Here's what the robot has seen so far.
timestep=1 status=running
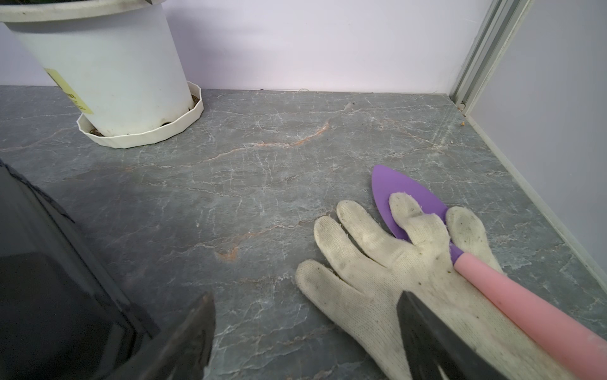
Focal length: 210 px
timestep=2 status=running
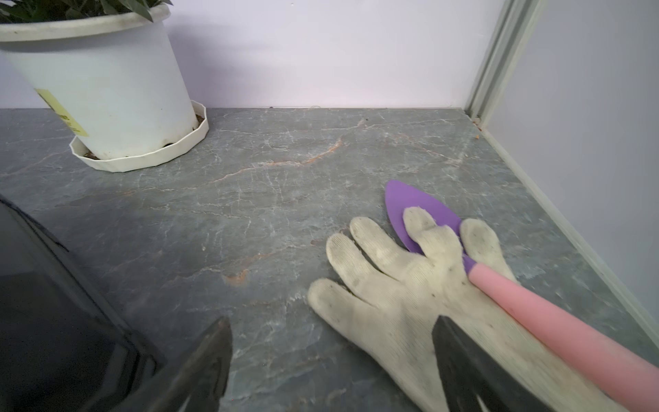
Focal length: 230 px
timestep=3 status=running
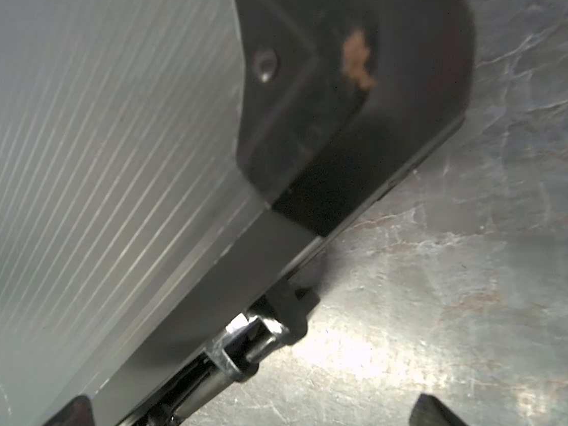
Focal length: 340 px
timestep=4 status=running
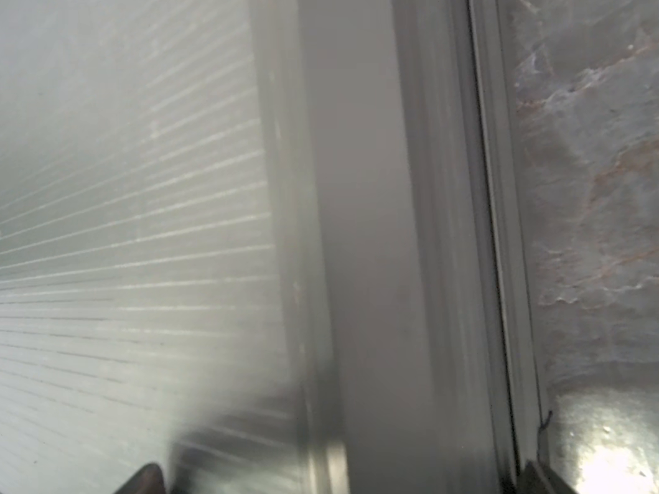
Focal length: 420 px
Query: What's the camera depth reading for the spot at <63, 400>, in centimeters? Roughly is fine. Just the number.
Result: 13
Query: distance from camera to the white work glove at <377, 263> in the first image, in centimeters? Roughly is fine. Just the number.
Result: 17
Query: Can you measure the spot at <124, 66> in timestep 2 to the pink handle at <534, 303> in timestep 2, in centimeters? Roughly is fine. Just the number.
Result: 40
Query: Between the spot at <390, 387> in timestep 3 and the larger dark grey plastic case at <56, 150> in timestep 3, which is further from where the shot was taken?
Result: spot at <390, 387> in timestep 3
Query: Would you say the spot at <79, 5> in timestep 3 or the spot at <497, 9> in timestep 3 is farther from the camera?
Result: spot at <497, 9> in timestep 3
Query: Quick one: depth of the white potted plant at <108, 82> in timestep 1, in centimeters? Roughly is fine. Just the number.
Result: 23
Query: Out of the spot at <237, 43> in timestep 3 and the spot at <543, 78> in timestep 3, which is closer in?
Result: spot at <237, 43> in timestep 3
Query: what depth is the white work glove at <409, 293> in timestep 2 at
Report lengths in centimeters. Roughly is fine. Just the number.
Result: 17
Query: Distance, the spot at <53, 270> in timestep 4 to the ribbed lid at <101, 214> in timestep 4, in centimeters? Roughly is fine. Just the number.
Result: 4
